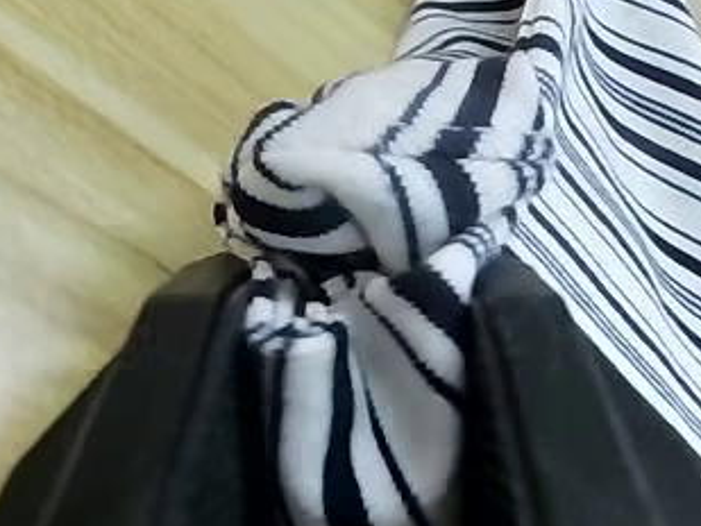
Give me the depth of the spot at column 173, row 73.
Approx. 0.112m.

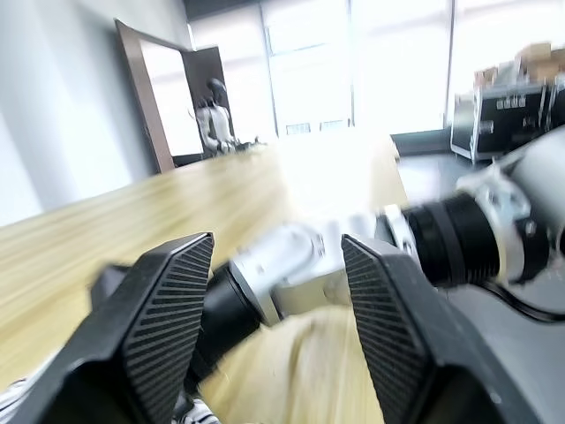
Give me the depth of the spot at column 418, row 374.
Approx. 0.052m.

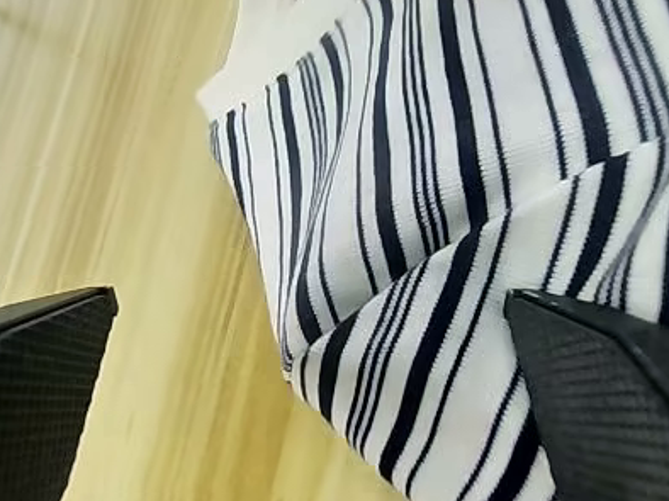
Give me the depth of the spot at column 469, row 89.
Approx. 0.119m.

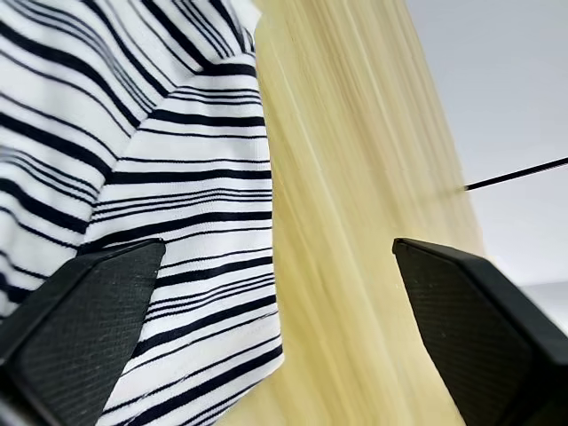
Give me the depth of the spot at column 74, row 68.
Approx. 0.092m.

